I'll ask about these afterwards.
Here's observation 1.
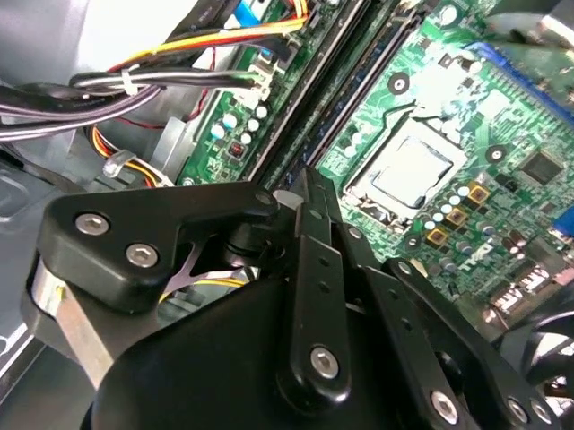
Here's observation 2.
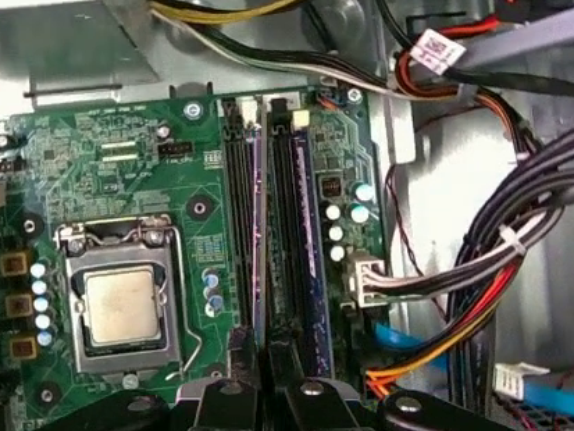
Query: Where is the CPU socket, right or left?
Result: left
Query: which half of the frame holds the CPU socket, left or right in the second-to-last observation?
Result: right
